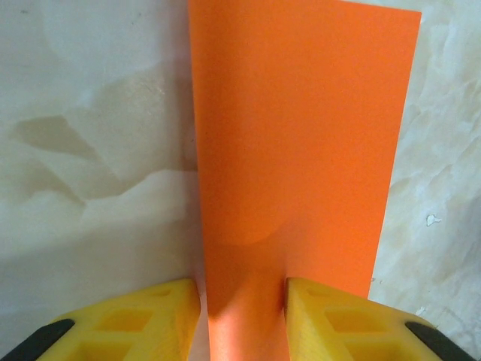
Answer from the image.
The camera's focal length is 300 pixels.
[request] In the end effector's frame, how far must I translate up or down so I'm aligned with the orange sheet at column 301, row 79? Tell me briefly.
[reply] Move 6.2 centimeters up.
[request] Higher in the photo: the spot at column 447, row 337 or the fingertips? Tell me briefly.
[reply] The fingertips are higher in the photo.
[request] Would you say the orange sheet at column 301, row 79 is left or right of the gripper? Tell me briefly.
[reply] That's right.
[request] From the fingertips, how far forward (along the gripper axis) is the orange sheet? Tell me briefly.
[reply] It's 1.9 centimeters.
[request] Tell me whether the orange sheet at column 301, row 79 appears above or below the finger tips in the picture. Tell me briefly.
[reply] In the picture, the orange sheet at column 301, row 79 is above the finger tips.
